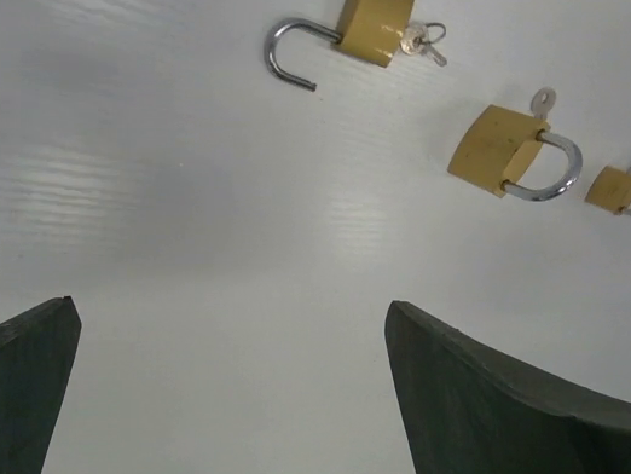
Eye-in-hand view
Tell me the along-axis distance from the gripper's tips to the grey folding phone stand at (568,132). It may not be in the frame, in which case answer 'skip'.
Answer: skip
Give a pixel on a key, and its distance along the optical axis in centimeters. It may not be in the frame, in which case answer 'skip'.
Answer: (422,39), 27.8 centimeters
Point to a small padlock. It may not be in the frame, in which case answer 'skip'.
Answer: (613,190)
